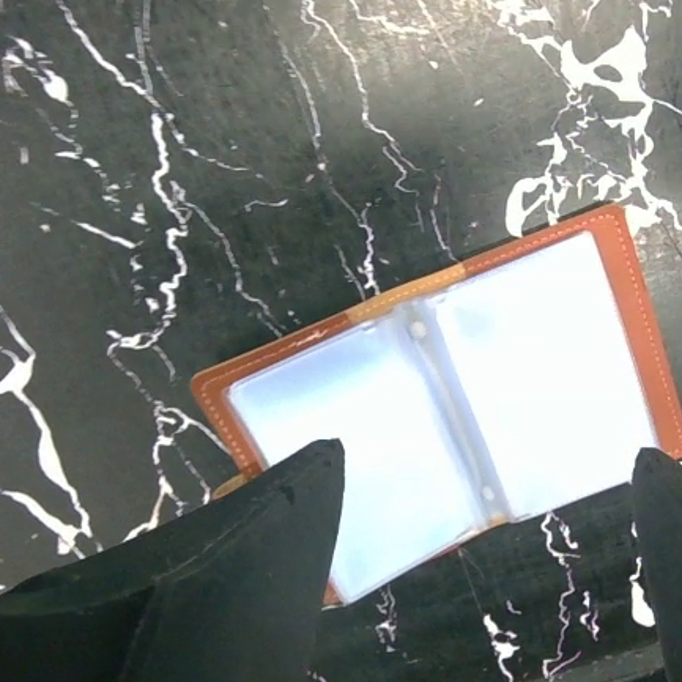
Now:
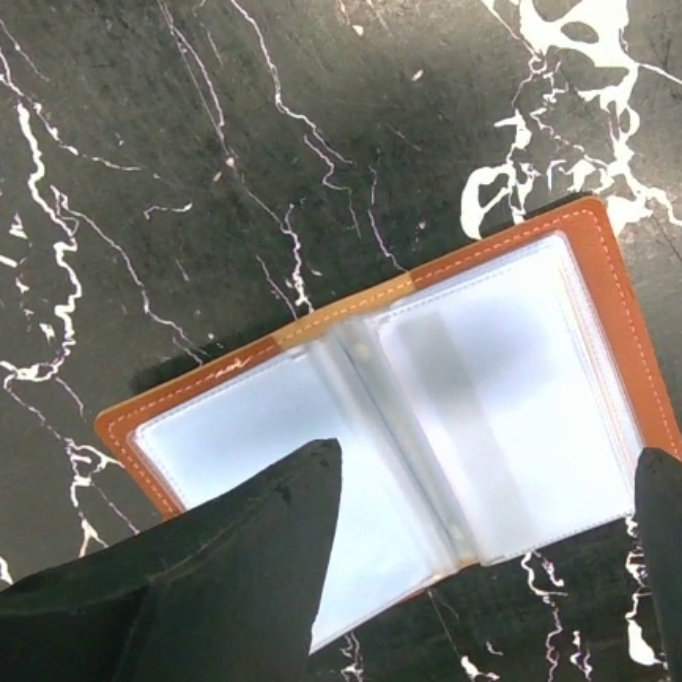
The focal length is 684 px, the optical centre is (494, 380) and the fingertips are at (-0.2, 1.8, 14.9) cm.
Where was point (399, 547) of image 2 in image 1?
[436, 506]
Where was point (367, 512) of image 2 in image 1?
[415, 471]
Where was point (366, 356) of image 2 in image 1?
[422, 333]
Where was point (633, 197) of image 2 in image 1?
[646, 206]
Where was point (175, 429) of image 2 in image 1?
[258, 390]
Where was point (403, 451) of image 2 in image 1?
[448, 417]
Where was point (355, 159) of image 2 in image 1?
[423, 168]
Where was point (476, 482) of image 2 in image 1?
[509, 447]
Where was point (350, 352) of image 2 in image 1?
[410, 328]
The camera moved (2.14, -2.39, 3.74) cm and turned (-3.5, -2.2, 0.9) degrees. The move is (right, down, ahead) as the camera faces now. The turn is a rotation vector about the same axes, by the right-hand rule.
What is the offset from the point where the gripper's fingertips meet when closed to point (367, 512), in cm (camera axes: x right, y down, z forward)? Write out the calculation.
In image 1: (415, 471)
Lens distortion: small
With the camera's turn undone = (415, 471) rotated by (3.5, 2.2, -0.9) degrees = (443, 430)
Parallax in y = 430 − 512 = -82 px
Pixels from centre = 430 − 380 = 50 px
Depth = (focal length × move down − pixels from centre × move ahead) / parallax = (684 × (-2.39) − 50 × 3.74) / (-82) = (-1634.76 − 187) / (-82) = -1821.76 / (-82) = 22.2 cm
Right of the camera = (x − centre x) × depth / focal length = (367 − 494) × 22.2 / 684 = -4.1 cm
Down from the camera = (y − centre y) × depth / focal length = (512 − 380) × 22.2 / 684 = 4.3 cm
Offset = (right, down, depth) − fingertips = (-4.1, 4.3, 22.2) − (-0.2, 1.8, 14.9) = (-3.9, 2.5, 7.3) cm
Between the fingers? no
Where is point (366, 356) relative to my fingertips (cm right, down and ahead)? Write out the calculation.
In image 1: (422, 333)
Lens distortion: small
With the camera's turn undone = (422, 333) rotated by (3.5, 2.2, -0.9) degrees = (447, 292)
Parallax in x = 447 − 366 = 81 px
Pixels from centre = 447 − 494 = -47 px
Depth = (focal length × move right − pixels from centre × move ahead) / parallax = (684 × 2.14 − (-47) × 3.74) / 81 = (1463.76 − (-175.78)) / 81 = 1639.54 / 81 = 20.2 cm
Right of the camera = (x − centre x) × depth / focal length = (366 − 494) × 20.2 / 684 = -3.8 cm
Down from the camera = (y − centre y) × depth / focal length = (356 − 380) × 20.2 / 684 = -0.7 cm
Offset = (right, down, depth) − fingertips = (-3.8, -0.7, 20.2) − (-0.2, 1.8, 14.9) = (-3.6, -2.5, 5.3) cm
Between the fingers? no
